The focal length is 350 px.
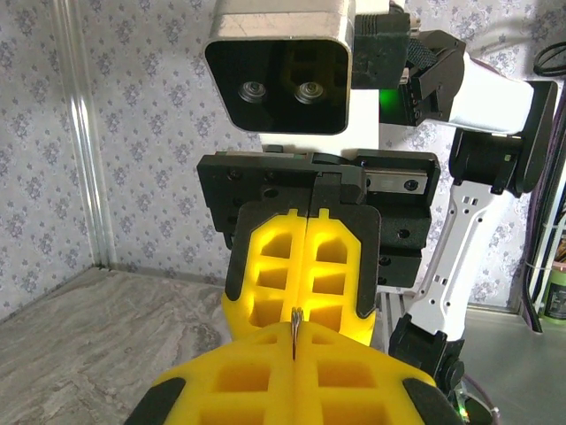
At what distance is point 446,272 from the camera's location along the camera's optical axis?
42.8 centimetres

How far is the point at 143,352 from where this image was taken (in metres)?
0.596

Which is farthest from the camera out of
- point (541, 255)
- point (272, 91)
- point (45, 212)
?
point (45, 212)

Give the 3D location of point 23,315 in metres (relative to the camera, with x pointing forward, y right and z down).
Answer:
(0.685, -0.527, 0.205)

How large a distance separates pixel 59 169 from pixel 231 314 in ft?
2.811

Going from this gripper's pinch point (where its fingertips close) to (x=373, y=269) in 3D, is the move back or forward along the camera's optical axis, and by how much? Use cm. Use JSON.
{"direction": "forward", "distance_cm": 2.3}

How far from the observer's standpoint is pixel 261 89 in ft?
0.375

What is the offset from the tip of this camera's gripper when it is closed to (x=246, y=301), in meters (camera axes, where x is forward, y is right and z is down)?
(0.022, -0.015, -0.006)

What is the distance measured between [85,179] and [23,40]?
310mm

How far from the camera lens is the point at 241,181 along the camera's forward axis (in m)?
0.148

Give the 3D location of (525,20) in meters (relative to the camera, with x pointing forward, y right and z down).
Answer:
(0.587, 0.408, -0.328)

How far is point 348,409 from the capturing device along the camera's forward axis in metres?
0.058

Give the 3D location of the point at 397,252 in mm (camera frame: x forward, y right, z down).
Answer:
(163, 52, 19)

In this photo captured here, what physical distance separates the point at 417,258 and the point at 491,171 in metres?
0.309

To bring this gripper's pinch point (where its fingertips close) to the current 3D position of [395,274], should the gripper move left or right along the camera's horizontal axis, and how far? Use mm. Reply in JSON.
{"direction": "right", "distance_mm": 51}

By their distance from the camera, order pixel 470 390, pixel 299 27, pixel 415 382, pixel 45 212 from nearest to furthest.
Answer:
pixel 415 382
pixel 299 27
pixel 470 390
pixel 45 212

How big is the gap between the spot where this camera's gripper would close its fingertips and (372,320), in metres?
0.030

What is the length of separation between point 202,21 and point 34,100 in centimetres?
38.6

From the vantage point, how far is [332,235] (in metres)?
0.124

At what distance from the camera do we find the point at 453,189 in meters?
0.438

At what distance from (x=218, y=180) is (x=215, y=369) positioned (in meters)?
0.093

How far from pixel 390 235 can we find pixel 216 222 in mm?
81

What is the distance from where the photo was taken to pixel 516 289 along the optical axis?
2.367 ft

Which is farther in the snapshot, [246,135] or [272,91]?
[246,135]

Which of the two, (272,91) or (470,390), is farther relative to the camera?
(470,390)

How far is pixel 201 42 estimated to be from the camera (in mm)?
723

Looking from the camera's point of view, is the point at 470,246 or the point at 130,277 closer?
the point at 470,246
